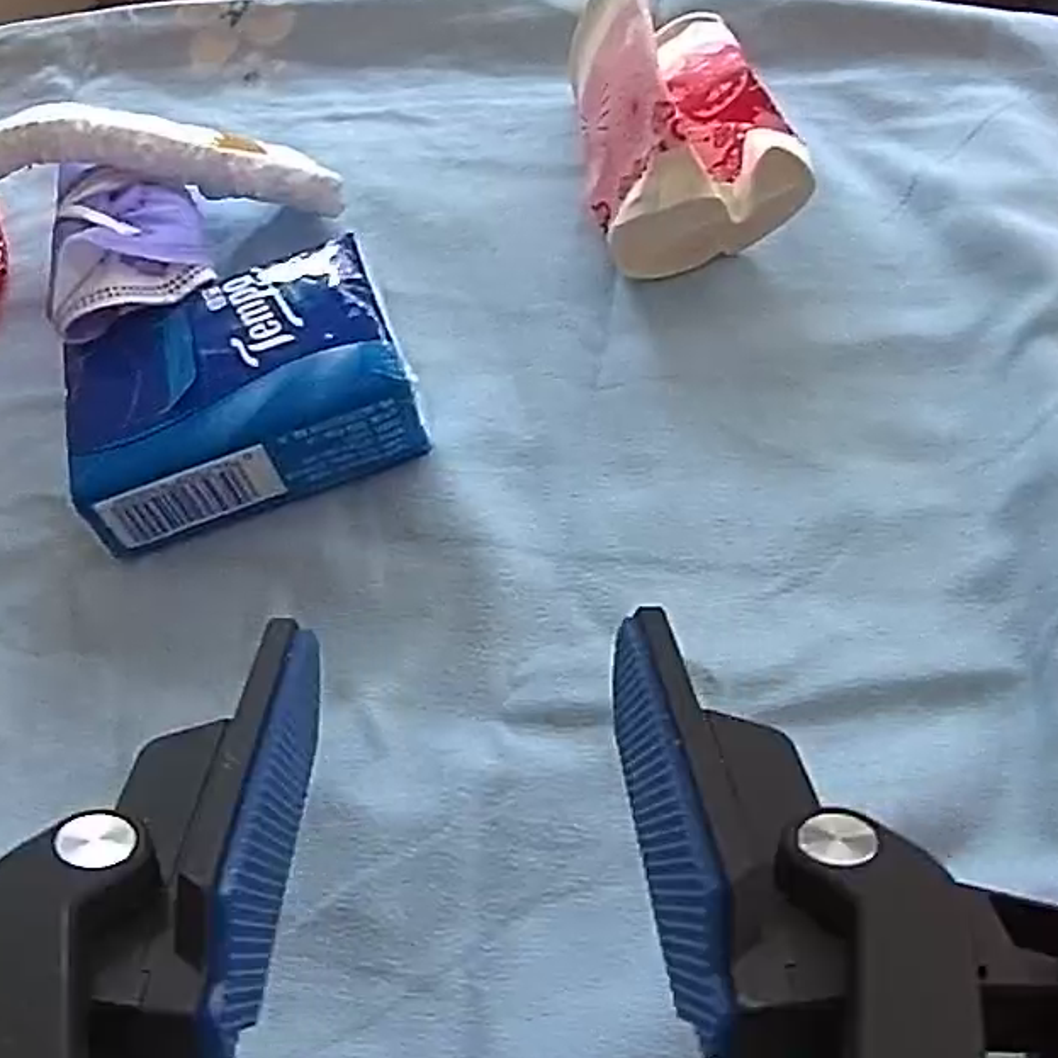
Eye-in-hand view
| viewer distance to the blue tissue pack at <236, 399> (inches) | 8.3 |
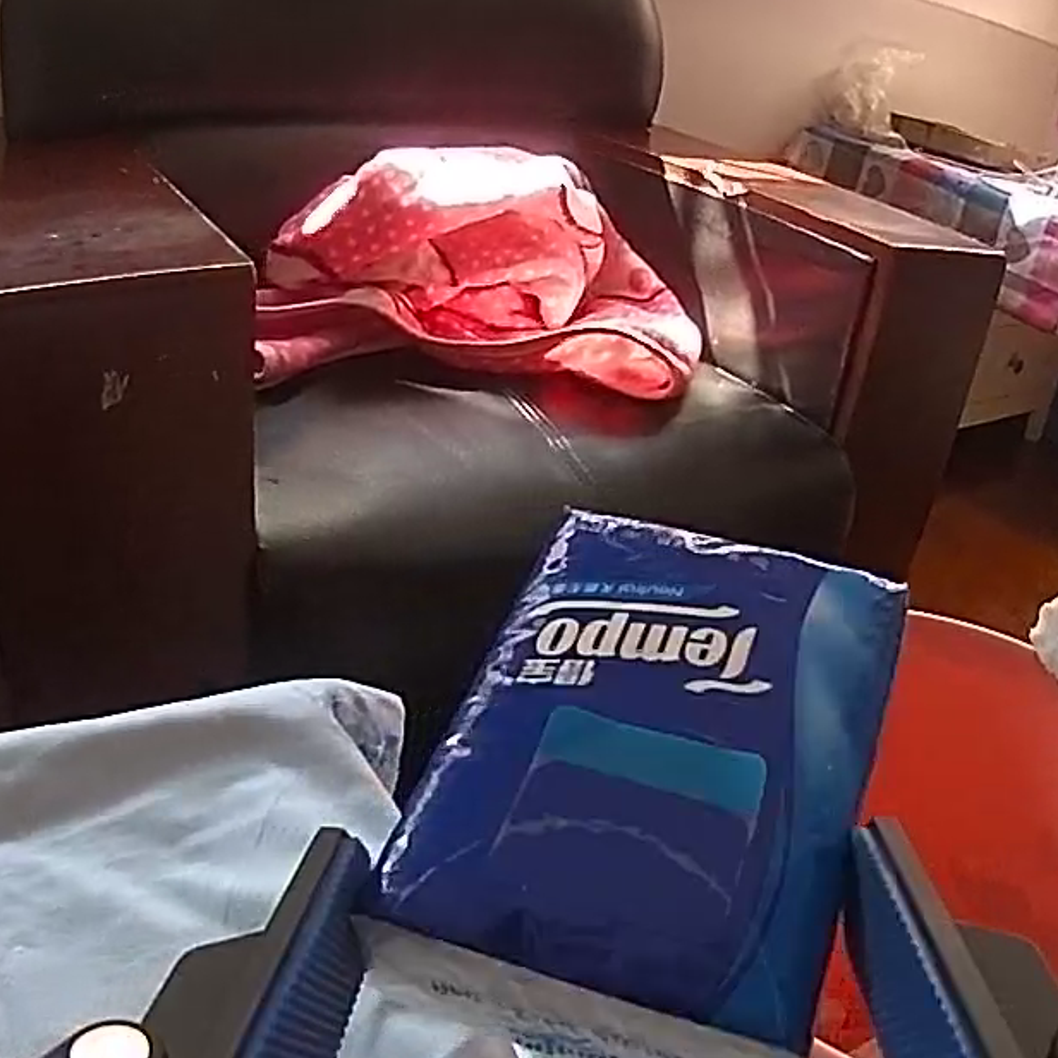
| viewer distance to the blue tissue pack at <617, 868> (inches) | 4.5 |
